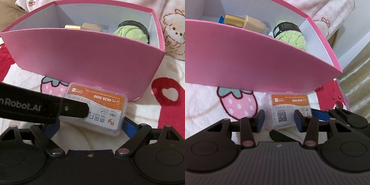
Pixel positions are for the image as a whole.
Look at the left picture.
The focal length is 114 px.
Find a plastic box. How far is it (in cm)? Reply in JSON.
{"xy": [99, 108], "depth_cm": 14.0}
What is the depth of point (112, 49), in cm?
10.6
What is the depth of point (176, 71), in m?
0.201
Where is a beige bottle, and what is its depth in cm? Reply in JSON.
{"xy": [89, 26], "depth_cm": 22.9}
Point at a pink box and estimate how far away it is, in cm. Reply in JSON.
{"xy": [85, 52], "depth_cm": 12.4}
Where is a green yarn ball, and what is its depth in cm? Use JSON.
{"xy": [132, 32], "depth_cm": 17.0}
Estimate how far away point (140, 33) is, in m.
0.170
